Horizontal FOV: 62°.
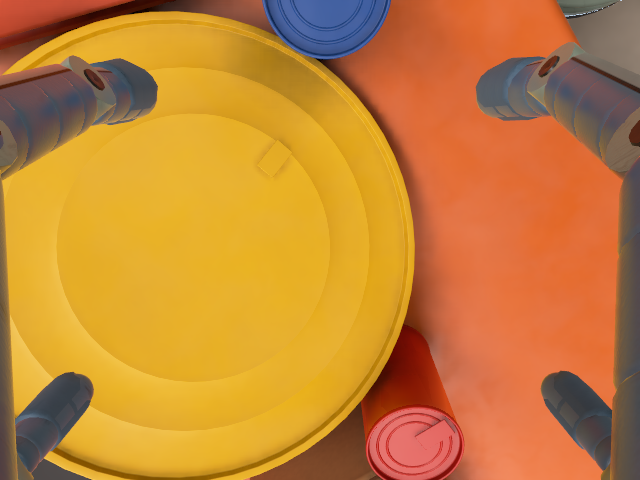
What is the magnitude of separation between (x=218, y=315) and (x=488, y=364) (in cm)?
26.2

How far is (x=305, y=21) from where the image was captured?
0.918 feet

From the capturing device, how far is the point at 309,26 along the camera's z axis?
28.1 cm

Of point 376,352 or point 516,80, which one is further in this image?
point 376,352

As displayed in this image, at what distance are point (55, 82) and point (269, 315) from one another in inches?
11.05

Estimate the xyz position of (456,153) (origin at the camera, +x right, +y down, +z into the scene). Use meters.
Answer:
(0.108, -0.068, 0.419)

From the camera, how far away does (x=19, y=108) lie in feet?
0.258

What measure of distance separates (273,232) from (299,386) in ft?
0.355

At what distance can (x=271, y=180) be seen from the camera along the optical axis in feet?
1.210

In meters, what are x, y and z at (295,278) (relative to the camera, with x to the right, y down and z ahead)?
(-0.017, 0.027, 0.371)

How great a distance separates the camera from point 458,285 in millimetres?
455

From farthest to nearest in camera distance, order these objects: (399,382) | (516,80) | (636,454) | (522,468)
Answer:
(522,468), (399,382), (516,80), (636,454)

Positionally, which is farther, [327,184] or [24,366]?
[327,184]

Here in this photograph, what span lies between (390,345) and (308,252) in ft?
0.301

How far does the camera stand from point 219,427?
0.347 meters

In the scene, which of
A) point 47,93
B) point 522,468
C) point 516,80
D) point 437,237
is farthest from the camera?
point 522,468

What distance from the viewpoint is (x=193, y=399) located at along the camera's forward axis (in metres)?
0.344

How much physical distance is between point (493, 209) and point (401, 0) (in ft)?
0.581

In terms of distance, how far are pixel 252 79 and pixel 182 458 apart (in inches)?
10.07

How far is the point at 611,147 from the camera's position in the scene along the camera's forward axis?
73 millimetres

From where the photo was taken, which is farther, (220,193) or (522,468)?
(522,468)

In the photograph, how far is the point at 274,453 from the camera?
36.0 cm

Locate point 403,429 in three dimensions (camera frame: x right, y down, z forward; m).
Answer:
(0.057, 0.130, 0.363)
